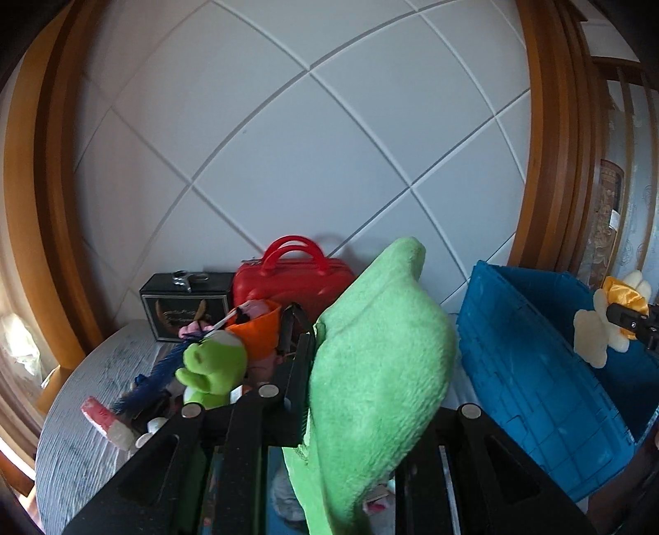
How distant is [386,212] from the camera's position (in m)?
0.66

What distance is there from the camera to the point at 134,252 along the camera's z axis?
589 mm

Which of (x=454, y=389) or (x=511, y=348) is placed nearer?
(x=511, y=348)

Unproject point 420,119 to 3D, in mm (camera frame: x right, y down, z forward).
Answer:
(242, -418, 550)

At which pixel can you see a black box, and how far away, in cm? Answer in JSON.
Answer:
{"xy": [185, 305], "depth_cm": 56.7}

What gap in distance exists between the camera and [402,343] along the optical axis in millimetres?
70

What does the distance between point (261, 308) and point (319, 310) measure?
0.450ft

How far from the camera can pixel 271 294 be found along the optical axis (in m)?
0.53

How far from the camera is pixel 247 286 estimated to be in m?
0.52

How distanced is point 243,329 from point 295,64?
60.2 centimetres

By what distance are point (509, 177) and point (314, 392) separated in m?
0.91

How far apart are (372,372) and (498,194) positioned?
865mm

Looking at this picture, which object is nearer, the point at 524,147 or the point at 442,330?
the point at 442,330

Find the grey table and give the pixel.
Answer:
(82, 412)

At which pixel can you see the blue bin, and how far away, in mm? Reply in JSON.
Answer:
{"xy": [536, 371], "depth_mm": 308}

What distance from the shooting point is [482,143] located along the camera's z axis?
0.59 meters

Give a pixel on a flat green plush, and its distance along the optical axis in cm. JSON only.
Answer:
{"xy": [379, 371], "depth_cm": 6.9}

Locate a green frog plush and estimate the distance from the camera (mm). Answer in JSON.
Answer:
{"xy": [214, 366], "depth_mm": 373}

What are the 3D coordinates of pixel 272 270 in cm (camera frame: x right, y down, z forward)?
(-12.8, -1.4, 55.7)

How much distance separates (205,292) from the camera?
0.56 metres

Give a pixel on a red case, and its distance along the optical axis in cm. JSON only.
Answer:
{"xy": [288, 280], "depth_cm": 54.7}

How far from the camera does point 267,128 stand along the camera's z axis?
0.51 meters

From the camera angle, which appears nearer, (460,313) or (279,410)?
(279,410)
